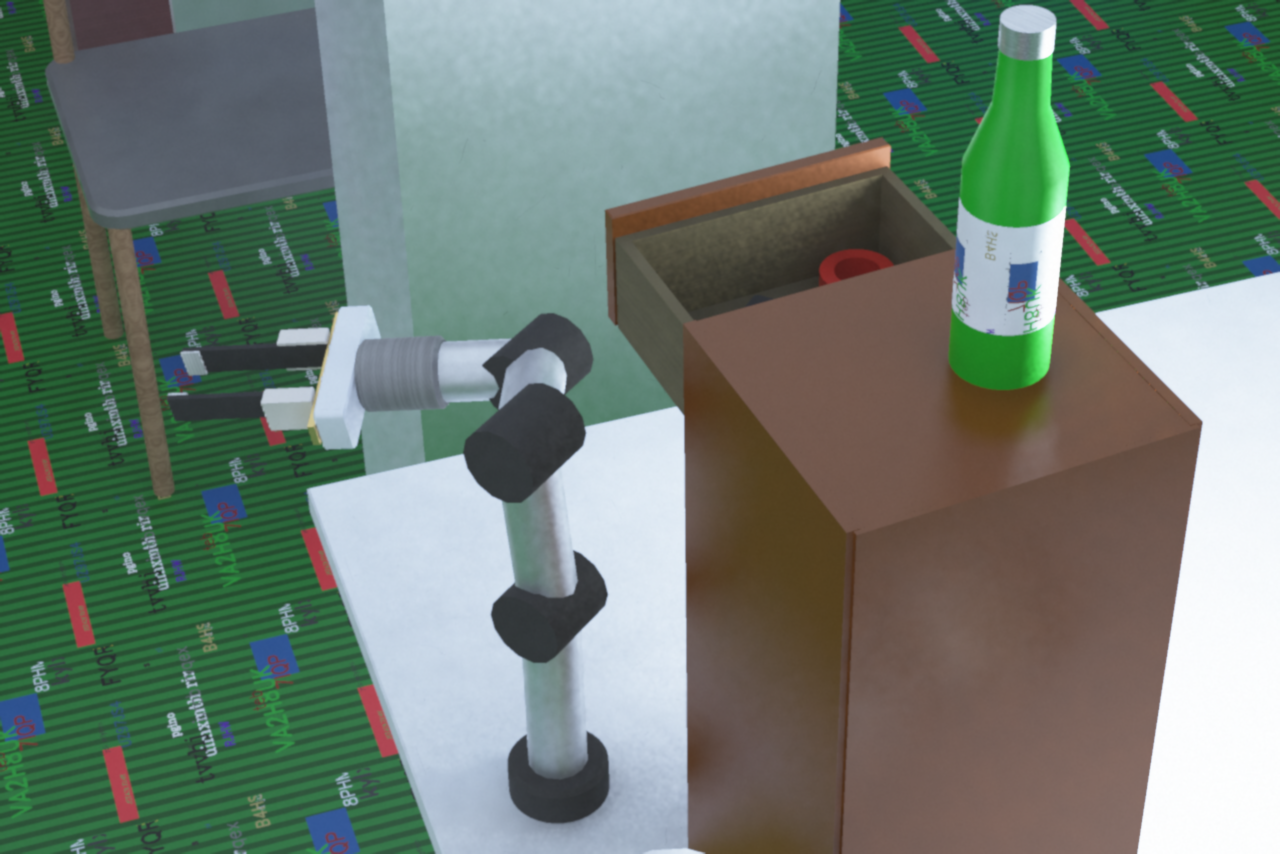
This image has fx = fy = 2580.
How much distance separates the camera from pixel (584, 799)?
1.93 meters.
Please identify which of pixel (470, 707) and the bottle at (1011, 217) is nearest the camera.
The bottle at (1011, 217).
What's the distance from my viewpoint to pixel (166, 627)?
3.27 meters.
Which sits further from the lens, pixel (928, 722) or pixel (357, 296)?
Pixel (357, 296).
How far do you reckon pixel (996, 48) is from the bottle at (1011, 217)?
2.98 meters.
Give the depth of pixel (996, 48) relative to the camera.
4.35 meters.
